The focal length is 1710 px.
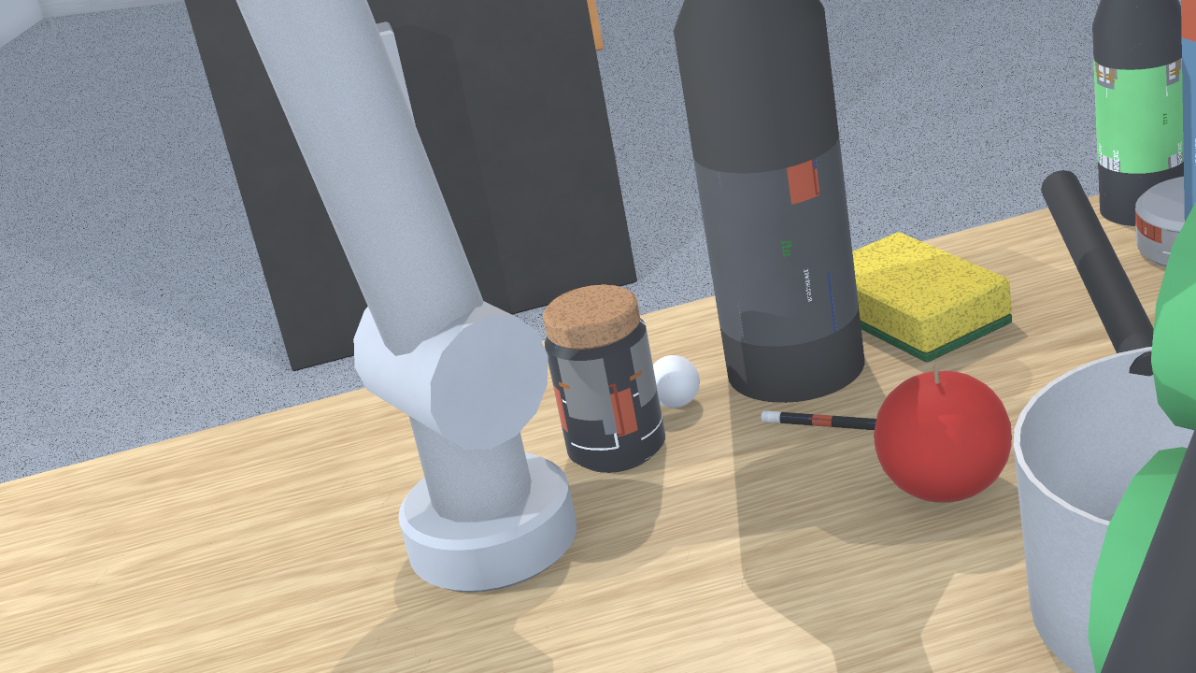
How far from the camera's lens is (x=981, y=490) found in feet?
3.002

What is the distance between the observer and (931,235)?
2750mm

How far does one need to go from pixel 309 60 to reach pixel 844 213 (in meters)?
0.369

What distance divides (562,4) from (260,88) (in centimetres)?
46.5

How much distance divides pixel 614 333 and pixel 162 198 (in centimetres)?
271.9

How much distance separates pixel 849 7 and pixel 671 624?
123.93 inches

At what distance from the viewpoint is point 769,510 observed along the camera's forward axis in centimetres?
95.6

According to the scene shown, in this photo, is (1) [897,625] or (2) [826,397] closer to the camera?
(1) [897,625]

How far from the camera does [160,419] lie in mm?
2644

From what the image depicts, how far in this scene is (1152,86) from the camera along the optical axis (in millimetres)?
1137

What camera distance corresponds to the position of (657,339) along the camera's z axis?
1.161m

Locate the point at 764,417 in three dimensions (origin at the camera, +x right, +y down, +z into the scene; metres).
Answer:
(0.101, 0.049, 1.037)

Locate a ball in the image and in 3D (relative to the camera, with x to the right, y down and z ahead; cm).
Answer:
[676,380], at (4.8, 2.7, 105.5)

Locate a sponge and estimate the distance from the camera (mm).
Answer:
(927, 296), 1079 mm

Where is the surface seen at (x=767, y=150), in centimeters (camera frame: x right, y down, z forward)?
(9.7, -10.7, 97.9)

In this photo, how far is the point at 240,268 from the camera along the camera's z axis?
312.1 centimetres

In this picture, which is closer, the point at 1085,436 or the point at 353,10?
the point at 353,10

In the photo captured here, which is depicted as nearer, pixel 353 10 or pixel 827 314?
pixel 353 10

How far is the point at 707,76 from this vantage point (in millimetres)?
970
